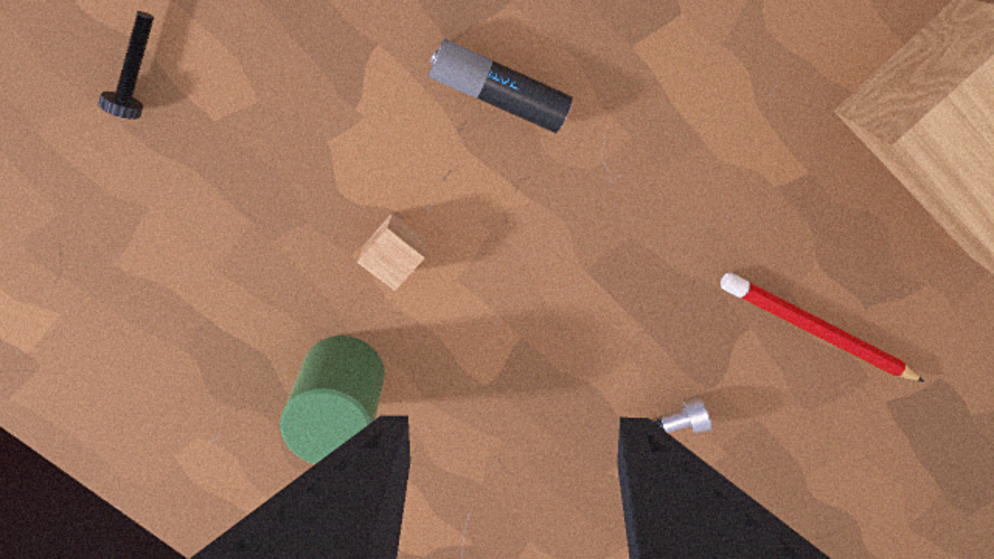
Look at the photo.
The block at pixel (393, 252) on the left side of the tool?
yep

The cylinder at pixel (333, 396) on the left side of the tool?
yep

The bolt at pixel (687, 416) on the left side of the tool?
nope

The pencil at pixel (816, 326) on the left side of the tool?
nope

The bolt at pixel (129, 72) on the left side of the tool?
yep

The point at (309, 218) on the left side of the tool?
yep

